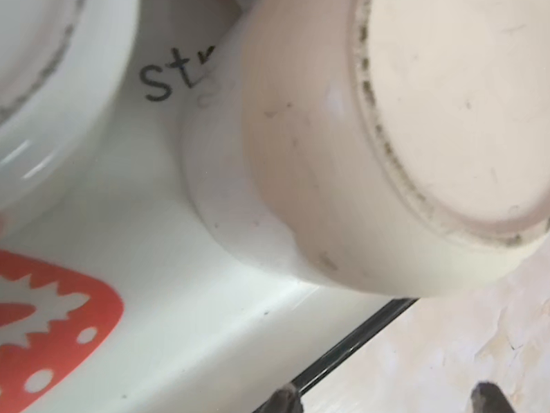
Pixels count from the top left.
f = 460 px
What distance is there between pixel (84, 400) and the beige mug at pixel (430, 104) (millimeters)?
Roughly 124 mm in a straight line.
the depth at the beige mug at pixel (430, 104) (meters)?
0.083 m, roughly.
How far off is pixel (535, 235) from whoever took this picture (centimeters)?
It's roughly 9.0 cm from the lens.
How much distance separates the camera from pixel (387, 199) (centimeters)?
That's 8.1 cm.
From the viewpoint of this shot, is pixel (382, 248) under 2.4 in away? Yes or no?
no
